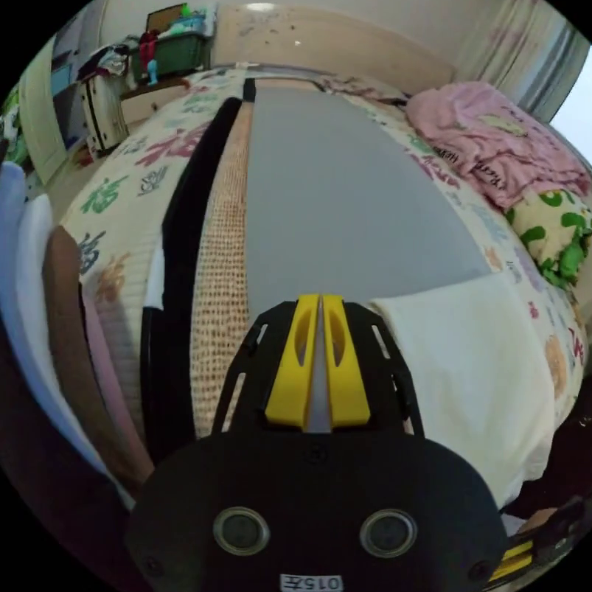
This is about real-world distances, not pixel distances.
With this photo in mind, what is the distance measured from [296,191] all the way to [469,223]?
53.7 centimetres

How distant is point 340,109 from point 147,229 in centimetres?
102.9

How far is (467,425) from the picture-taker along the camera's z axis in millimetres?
208

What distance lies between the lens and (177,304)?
0.253 meters

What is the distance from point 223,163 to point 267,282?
1.078ft

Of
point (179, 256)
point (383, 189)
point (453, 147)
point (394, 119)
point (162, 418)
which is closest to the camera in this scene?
point (162, 418)

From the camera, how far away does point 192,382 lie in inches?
8.69

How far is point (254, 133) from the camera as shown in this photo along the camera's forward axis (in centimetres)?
48.5

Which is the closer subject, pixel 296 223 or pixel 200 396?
pixel 200 396

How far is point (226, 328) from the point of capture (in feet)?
0.829

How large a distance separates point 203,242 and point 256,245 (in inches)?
3.32

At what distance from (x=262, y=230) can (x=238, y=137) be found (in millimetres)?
381

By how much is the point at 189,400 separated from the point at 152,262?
201mm

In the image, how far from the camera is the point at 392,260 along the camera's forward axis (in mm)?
325

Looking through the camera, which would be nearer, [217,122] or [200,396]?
[200,396]

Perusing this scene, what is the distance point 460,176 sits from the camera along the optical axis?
646 mm

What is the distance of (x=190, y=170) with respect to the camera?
36.3 cm

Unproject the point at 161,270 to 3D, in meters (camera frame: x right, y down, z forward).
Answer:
(-0.197, -0.035, 0.266)

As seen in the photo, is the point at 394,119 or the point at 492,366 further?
the point at 394,119

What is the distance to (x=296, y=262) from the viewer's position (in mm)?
301

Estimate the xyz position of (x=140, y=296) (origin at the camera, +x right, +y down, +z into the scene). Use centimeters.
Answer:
(-22.1, 0.2, 24.8)

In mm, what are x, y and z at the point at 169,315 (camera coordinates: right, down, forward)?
(-168, 26, 246)

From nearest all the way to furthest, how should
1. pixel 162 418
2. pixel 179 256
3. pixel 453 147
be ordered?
pixel 162 418 < pixel 179 256 < pixel 453 147
